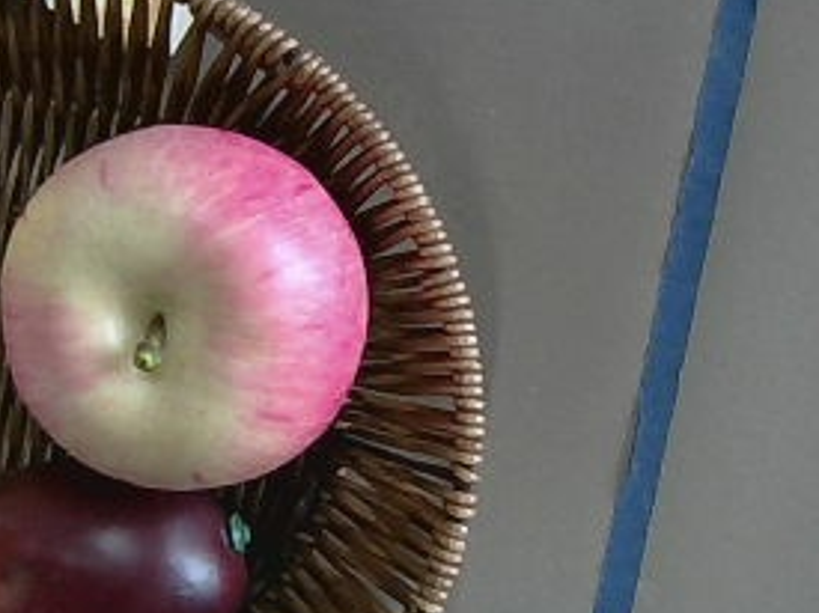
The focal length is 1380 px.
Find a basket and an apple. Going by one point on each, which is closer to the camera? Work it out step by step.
Basket: at (7, 49), depth ≈ 34.5 cm
Apple: at (186, 272), depth ≈ 28.3 cm
Comparison: 28.3 < 34.5
Closer to the camera: apple
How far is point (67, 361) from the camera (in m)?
0.29
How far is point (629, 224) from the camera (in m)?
0.36
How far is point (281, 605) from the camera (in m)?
0.35
